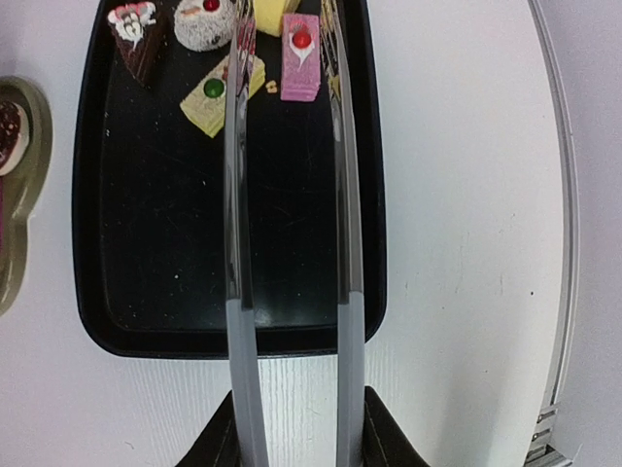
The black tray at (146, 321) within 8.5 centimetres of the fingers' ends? no
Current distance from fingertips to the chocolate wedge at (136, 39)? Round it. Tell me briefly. The fingertips are 27 centimetres from the chocolate wedge at (136, 39).
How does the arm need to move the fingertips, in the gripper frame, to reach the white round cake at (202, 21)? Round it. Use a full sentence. That's 8 centimetres to the left, 14 centimetres up and 21 centimetres forward.
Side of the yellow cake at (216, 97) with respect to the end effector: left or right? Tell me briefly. left
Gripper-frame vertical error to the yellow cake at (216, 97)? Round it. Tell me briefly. It's 8 centimetres up.
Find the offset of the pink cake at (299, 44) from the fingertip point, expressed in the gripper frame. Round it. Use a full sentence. Move the gripper 0 centimetres to the left, 12 centimetres up and 20 centimetres forward.
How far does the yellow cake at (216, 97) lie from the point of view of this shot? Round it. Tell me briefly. The yellow cake at (216, 97) sits about 21 centimetres away.
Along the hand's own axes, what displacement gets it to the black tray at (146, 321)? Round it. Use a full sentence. Move 13 centimetres to the left, 9 centimetres down and 13 centimetres forward.
